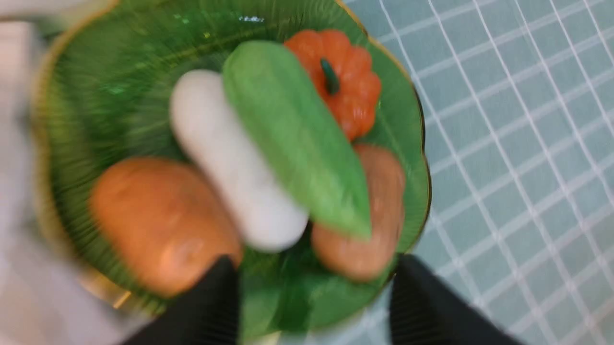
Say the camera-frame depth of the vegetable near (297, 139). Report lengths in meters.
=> About 0.228 m.
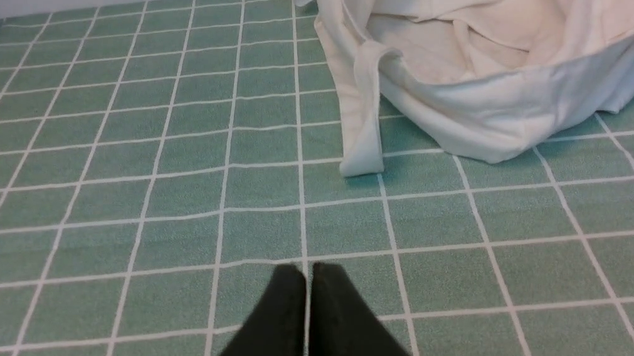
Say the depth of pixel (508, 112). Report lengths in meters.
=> About 0.318 m.
